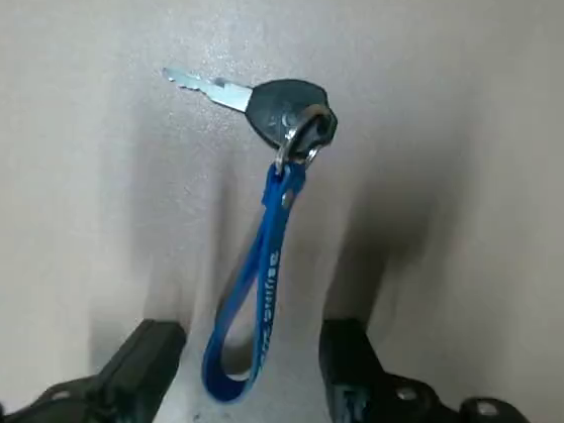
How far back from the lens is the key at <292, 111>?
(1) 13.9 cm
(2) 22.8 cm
(1)
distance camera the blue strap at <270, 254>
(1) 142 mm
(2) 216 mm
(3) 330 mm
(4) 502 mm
(1)
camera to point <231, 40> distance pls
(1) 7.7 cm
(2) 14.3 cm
(2)
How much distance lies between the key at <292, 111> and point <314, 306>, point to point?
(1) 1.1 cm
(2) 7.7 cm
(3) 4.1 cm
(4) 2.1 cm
(2)
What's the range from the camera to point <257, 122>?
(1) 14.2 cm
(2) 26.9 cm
(1)
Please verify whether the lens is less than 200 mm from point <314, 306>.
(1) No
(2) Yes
(2)
